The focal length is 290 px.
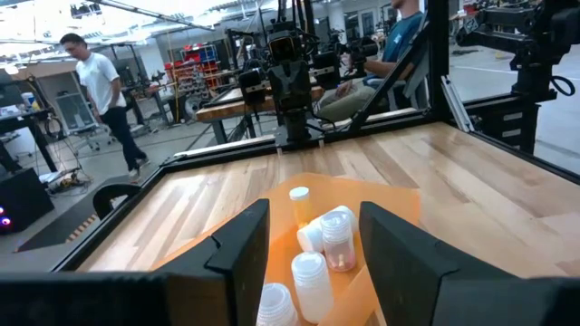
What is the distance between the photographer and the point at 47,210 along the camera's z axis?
3.234 metres

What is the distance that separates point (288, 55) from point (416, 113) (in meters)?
0.428

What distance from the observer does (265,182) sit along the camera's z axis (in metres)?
0.624

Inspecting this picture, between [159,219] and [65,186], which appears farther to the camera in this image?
[65,186]

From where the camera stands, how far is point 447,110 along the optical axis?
745mm

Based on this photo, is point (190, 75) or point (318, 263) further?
point (190, 75)

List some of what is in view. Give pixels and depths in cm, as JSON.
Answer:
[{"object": "table", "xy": [208, 188], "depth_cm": 65.5}]

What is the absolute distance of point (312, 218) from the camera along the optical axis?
0.433 metres

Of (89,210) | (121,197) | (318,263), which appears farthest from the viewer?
(89,210)

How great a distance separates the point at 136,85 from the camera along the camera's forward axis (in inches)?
196.91

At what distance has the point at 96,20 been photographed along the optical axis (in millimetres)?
4650

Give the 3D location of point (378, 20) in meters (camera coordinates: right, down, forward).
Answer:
(1.251, -2.104, 4.225)

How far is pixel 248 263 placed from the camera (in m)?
0.073

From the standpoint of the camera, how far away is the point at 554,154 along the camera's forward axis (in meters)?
2.191

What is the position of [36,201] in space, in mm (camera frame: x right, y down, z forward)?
(-2761, 391, 3135)

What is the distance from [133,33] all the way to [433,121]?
17.680 ft

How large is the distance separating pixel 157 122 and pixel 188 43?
151.1 centimetres

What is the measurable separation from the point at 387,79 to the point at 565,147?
7.927 ft
